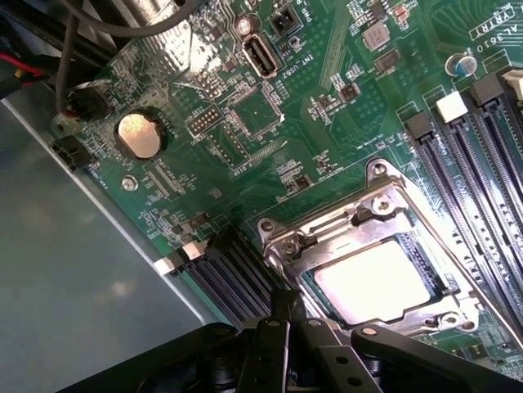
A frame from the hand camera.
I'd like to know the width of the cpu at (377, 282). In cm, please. 4.3 cm
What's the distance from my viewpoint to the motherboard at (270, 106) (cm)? 12.9 cm
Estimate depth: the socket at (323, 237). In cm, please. 14.4 cm
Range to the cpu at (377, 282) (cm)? 14.7 cm
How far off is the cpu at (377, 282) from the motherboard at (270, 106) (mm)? 92 mm
